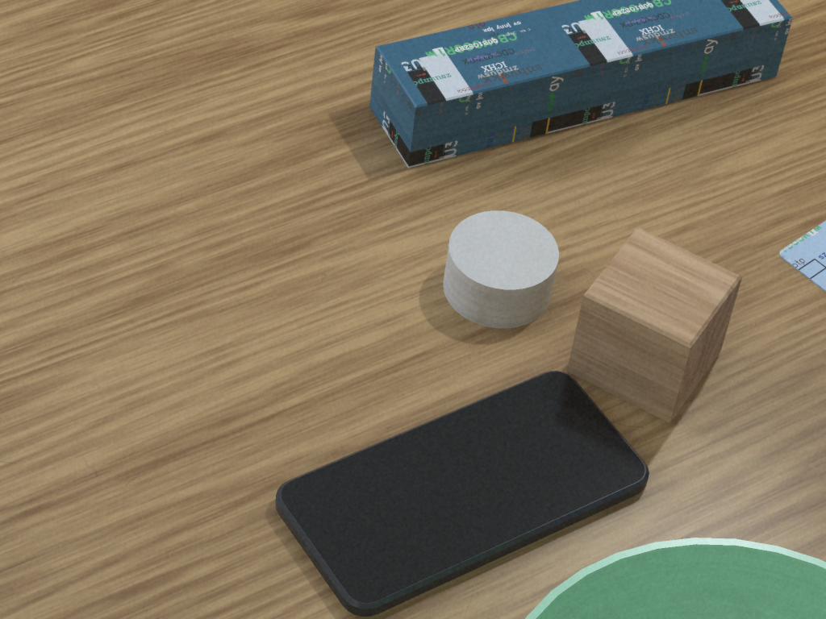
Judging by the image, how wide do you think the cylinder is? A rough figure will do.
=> 5 cm
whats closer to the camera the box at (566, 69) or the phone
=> The phone
